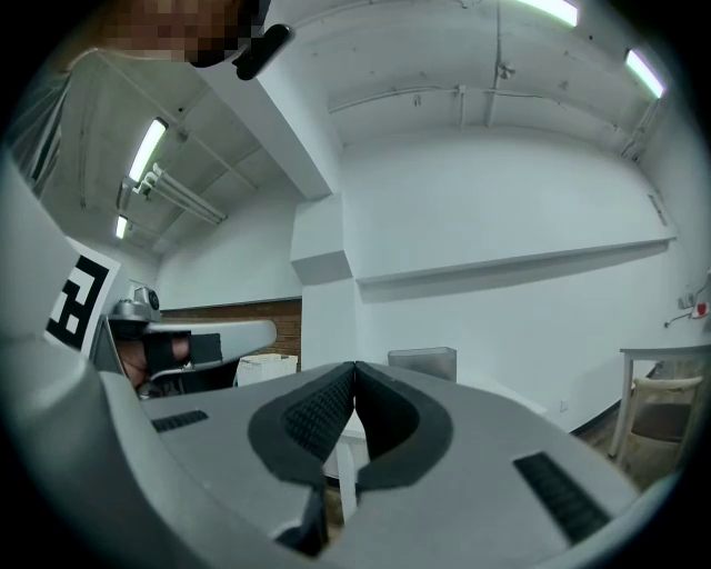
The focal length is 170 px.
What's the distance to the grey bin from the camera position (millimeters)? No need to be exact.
Maybe 742 mm.
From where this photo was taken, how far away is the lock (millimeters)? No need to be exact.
I'd need a view that shows the lock, and this one doesn't.
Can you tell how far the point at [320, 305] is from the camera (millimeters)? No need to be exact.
It's roughly 1079 mm from the lens.
